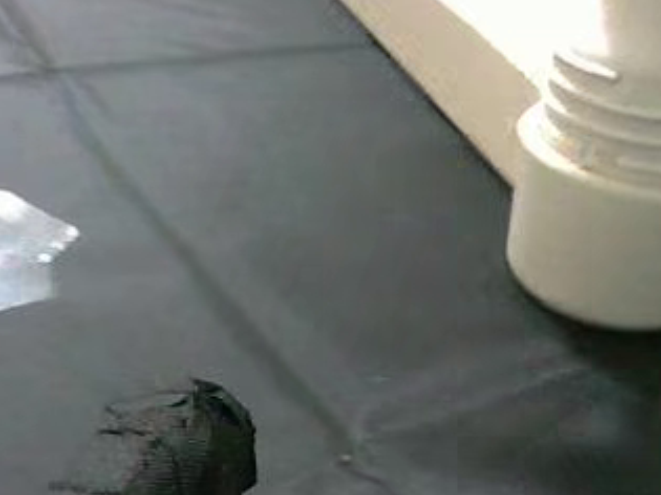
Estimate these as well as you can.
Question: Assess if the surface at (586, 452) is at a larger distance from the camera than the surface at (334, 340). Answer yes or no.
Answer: no

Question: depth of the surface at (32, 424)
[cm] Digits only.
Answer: 15.9

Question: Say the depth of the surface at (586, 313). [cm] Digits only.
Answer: 18.6

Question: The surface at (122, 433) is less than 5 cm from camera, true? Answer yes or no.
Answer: no

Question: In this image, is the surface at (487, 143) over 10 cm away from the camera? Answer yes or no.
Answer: yes

